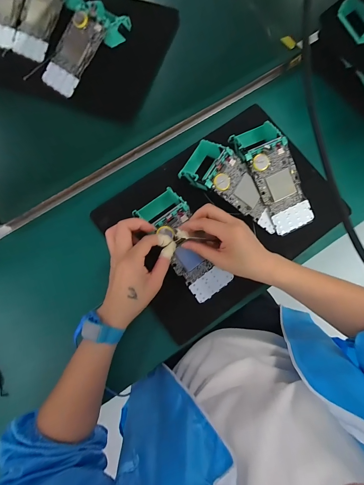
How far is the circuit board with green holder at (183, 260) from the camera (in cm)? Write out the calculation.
Opposite edges: (152, 200), (219, 290)
Physical span ≈ 16.5 cm
Apparent span = √((219 − 152)² + (290 − 200)²) = 112 px
Focal length ≈ 250 px
Distance = focal length × physical span / apparent span = 250 × 16.5 / 112 = 36.8 cm
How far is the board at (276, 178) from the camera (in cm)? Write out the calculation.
Opposite edges: (252, 129), (302, 227)
Physical span ≈ 17.2 cm
Apparent span = √((302 − 252)² + (227 − 129)²) = 110 px
Distance = focal length × physical span / apparent span = 250 × 17.2 / 110 = 39.1 cm
